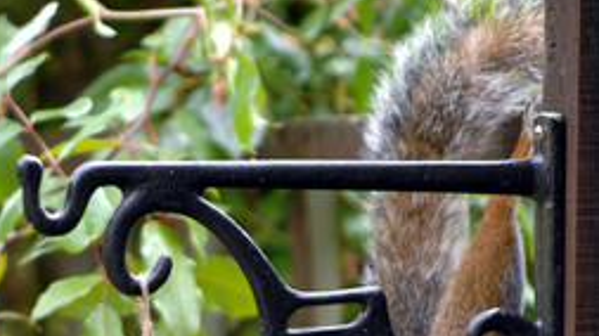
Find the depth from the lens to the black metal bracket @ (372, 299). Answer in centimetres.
Approximately 106.2 centimeters.
